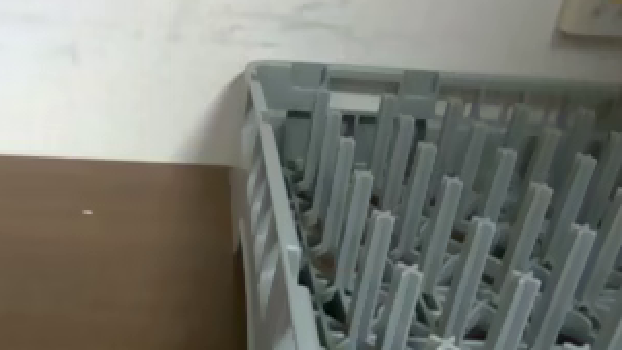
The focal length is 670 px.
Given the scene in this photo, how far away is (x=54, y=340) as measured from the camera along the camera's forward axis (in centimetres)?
36.4

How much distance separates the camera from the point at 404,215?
0.53 m

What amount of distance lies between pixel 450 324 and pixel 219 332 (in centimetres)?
13.6

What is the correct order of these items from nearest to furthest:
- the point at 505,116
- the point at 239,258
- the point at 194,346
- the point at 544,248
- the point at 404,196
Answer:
1. the point at 194,346
2. the point at 239,258
3. the point at 544,248
4. the point at 404,196
5. the point at 505,116

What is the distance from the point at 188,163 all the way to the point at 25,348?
292mm

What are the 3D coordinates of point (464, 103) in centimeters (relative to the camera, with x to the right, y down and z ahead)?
(13.1, -6.1, 62.7)

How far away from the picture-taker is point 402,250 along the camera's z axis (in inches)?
19.54

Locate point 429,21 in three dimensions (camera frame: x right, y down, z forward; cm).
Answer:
(9.7, -12.9, 61.0)

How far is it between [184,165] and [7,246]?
205 millimetres

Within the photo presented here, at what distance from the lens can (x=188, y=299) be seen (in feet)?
1.39

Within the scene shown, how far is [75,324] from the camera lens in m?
0.38

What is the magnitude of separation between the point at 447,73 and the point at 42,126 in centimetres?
36.3

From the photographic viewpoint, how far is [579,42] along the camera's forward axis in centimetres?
64.3

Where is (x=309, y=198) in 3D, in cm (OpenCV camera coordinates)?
(-0.3, 2.0, 56.1)

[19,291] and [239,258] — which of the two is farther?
[239,258]

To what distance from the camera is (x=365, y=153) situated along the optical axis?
2.059 feet

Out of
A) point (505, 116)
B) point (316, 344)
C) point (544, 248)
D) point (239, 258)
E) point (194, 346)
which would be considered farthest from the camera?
point (505, 116)

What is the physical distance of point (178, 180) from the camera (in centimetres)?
58.7

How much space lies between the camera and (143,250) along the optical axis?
18.45 inches

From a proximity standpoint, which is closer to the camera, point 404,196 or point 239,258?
point 239,258

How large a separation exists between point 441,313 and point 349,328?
2.26 inches

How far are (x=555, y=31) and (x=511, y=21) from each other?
42 mm

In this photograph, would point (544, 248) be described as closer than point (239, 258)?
No
